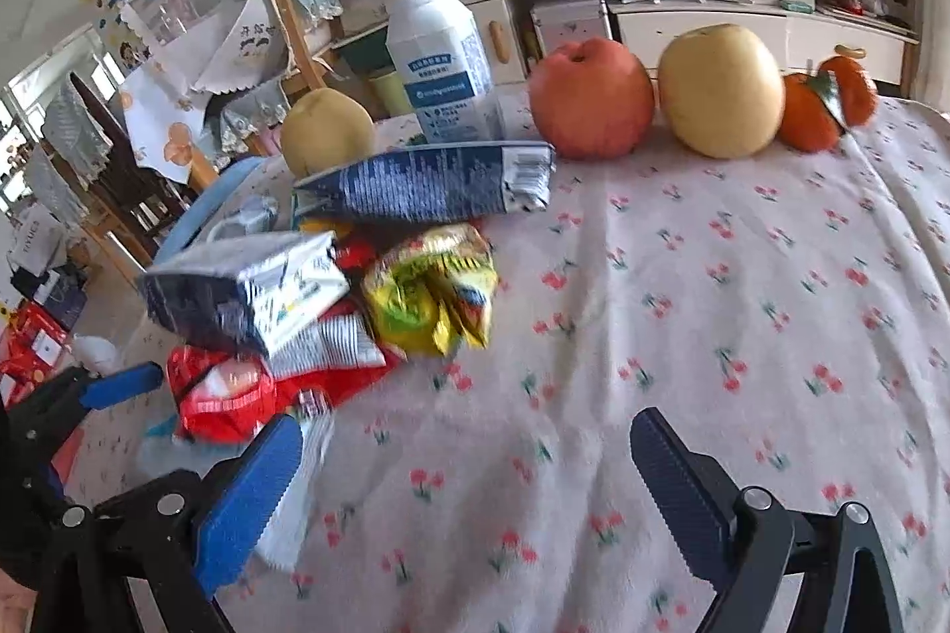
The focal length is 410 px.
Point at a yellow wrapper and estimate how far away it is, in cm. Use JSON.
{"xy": [427, 294], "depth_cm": 16.6}
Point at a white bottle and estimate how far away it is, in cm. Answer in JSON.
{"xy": [435, 43], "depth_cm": 19.6}
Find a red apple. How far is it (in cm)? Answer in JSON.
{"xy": [590, 91], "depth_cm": 18.9}
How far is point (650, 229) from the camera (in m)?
0.181
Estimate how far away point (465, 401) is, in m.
0.157
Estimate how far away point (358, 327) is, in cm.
16.5
